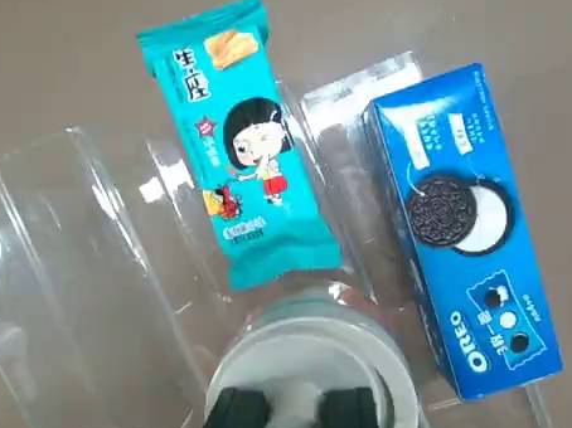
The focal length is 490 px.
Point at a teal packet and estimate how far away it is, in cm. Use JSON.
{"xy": [207, 59], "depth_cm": 20.8}
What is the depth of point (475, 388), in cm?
27.3
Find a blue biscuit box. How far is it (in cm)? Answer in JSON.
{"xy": [459, 219], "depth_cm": 26.0}
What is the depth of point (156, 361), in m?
0.35
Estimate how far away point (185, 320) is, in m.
0.35
